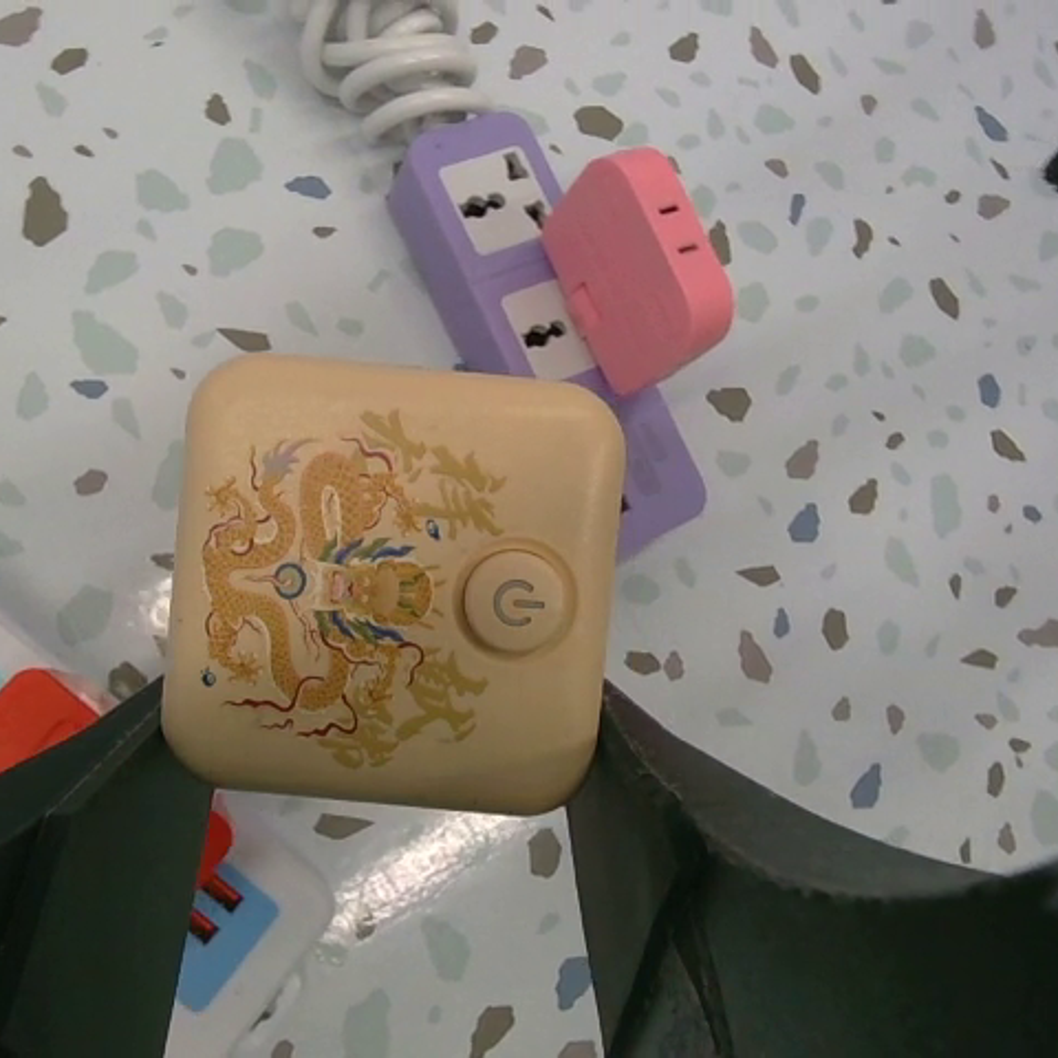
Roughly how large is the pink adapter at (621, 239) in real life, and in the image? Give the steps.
True span ≈ 6.6 cm
Opposite edges: (586, 167), (682, 366)
Span in the image = √((682 − 586)² + (366 − 167)²) = 221 px
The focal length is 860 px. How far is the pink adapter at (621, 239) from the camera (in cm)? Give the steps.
Depth = focal length × true span / span in the image = 860 × 6.6 / 221 = 25.7 cm
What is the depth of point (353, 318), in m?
0.308
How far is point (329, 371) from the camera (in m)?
0.108
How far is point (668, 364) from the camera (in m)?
0.256
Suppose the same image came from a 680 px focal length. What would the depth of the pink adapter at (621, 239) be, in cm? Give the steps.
Depth = focal length × true span / span in the image = 680 × 6.6 / 221 = 20.3 cm
